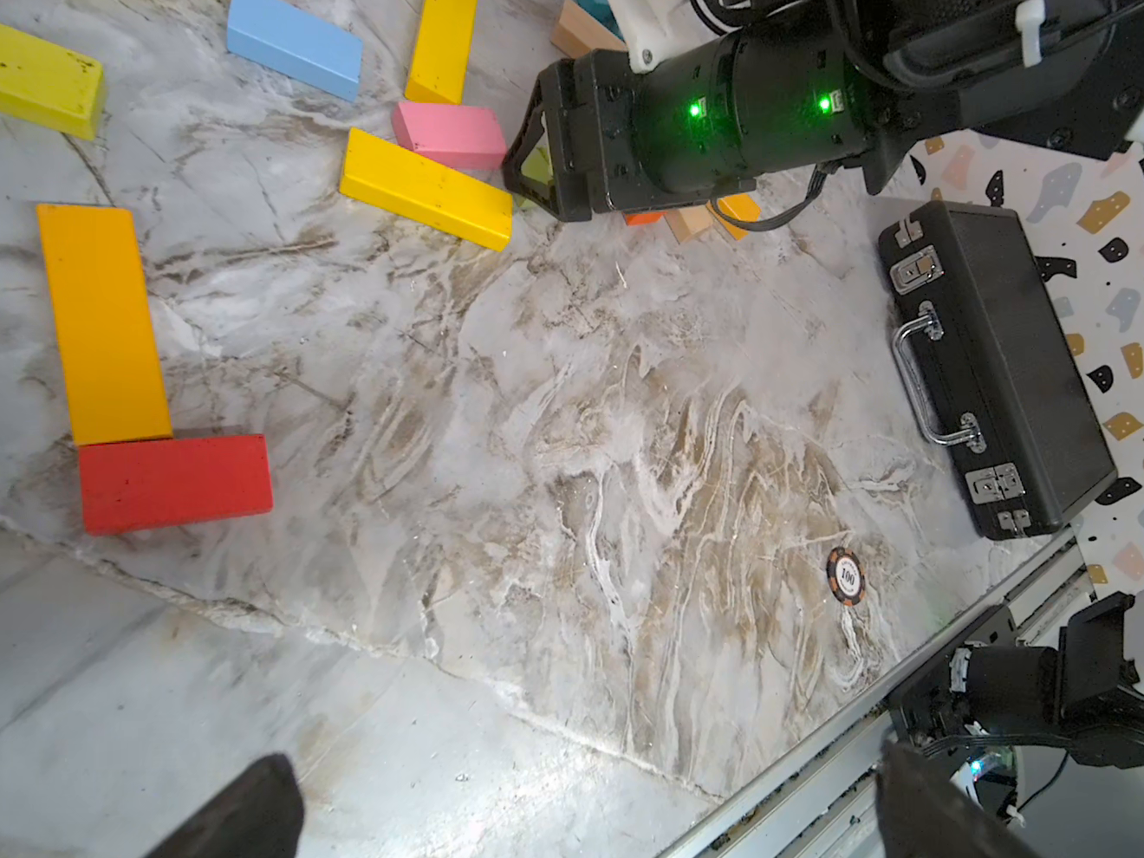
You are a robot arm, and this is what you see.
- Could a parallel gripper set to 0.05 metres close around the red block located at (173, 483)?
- yes
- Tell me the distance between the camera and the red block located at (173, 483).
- That's 0.223 metres.
